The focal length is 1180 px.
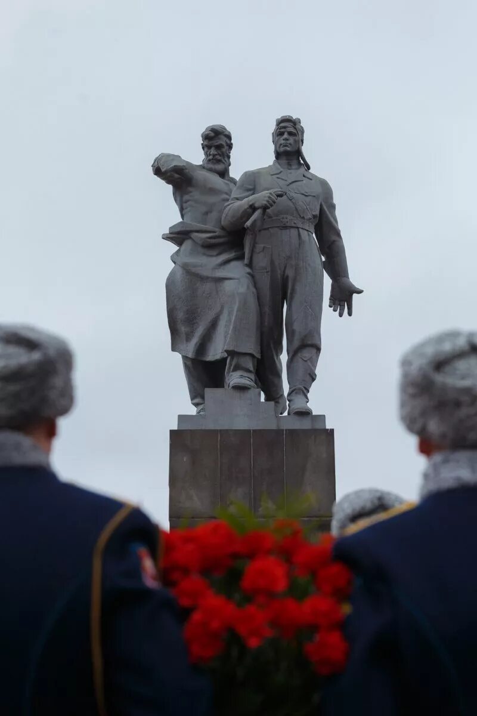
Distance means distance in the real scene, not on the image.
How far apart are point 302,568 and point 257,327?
5.71m

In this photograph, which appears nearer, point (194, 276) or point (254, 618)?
point (254, 618)

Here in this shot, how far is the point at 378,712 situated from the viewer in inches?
88.0

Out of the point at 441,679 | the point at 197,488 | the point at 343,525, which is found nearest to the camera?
the point at 441,679

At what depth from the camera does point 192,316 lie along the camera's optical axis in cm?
826

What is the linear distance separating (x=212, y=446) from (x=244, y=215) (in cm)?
165

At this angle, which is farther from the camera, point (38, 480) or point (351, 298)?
point (351, 298)

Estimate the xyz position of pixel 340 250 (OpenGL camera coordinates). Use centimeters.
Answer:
(74, 78, -862)

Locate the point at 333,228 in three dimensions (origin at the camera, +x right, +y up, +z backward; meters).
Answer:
(0.69, 0.94, -8.56)

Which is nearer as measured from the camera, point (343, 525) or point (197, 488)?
point (343, 525)

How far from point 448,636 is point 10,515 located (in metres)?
0.90

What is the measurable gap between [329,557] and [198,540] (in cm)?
29

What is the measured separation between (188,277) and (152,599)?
6.09 m

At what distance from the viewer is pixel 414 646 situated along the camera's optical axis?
227 cm

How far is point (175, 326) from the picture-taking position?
27.3 feet

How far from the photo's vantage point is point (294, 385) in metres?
8.10

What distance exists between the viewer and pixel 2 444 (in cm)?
245

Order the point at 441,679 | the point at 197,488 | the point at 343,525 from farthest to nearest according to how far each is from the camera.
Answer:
the point at 197,488, the point at 343,525, the point at 441,679

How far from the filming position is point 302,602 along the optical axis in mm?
2533

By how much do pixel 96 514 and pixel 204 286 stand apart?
593 cm

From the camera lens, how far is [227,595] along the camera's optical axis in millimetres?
2572

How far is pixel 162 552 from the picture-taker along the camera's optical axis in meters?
2.54

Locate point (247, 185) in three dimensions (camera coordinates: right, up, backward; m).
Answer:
(0.06, 1.22, -8.32)
